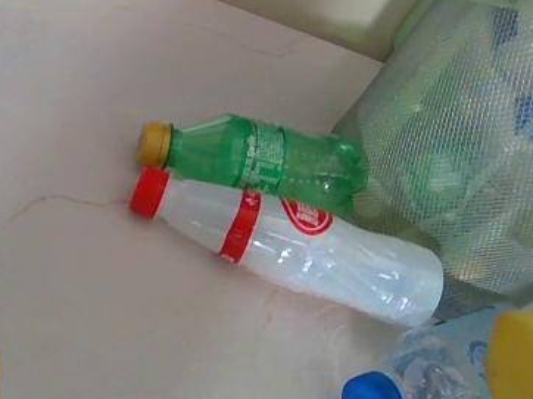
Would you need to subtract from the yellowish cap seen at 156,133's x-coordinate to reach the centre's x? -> no
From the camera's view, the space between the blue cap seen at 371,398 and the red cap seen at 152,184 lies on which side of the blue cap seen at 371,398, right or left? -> left
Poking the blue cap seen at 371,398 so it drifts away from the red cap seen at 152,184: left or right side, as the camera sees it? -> left
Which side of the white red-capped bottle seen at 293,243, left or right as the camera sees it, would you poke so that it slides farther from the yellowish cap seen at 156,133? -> left
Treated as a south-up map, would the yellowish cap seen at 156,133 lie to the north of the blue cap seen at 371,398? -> no
